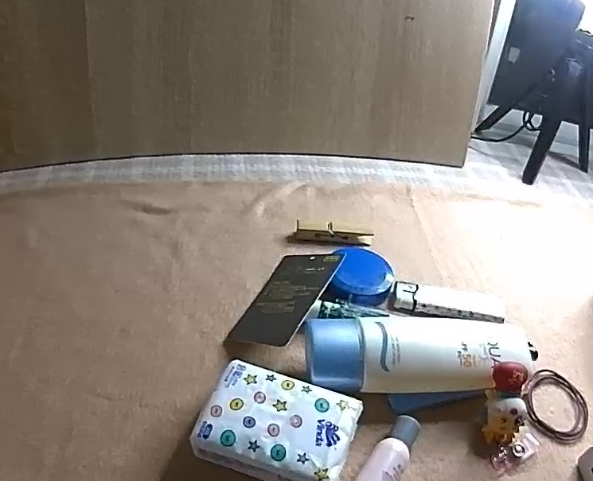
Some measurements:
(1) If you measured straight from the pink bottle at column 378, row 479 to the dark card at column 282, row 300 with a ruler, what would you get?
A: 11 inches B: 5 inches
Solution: B
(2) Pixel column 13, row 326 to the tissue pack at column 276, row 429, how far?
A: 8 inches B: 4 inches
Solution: A
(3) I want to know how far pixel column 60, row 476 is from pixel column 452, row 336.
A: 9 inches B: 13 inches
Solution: A
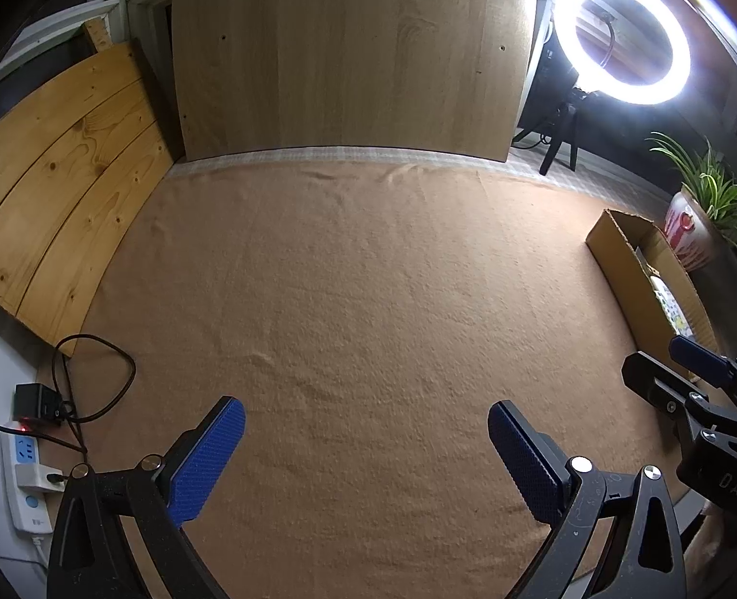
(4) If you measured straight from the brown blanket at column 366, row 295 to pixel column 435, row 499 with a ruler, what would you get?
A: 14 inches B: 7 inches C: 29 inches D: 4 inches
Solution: B
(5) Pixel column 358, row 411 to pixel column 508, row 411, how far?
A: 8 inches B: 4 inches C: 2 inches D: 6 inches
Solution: D
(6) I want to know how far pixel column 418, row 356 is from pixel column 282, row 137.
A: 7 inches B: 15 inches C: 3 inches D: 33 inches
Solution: B
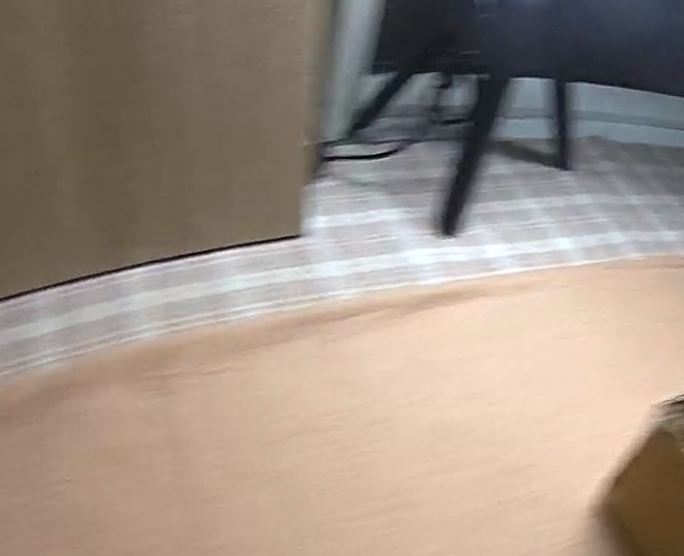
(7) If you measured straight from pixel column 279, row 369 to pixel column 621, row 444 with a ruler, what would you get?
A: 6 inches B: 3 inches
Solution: A
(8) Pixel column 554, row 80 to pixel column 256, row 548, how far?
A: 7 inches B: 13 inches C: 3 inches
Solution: B
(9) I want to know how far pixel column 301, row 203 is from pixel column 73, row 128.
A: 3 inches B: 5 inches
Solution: B
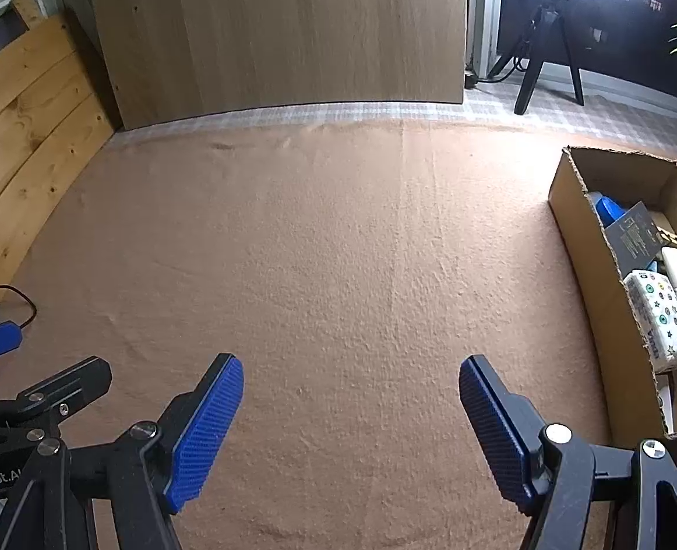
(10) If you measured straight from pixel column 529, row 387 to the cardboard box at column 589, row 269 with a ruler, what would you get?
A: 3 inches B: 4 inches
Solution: B
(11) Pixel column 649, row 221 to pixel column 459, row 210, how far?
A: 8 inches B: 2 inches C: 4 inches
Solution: A
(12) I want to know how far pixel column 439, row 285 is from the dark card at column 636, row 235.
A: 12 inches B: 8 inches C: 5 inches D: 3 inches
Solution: B
